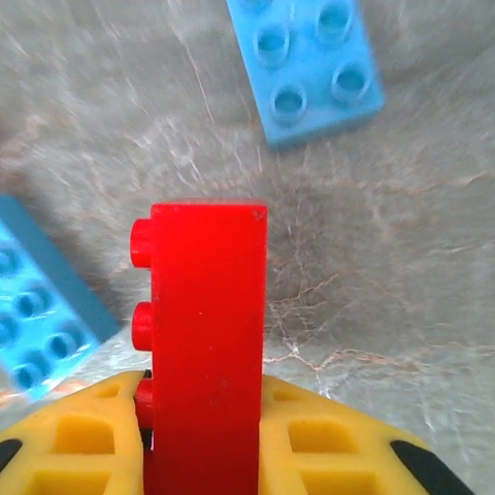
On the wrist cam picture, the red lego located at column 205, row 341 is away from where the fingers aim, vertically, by 0.029 meters up.
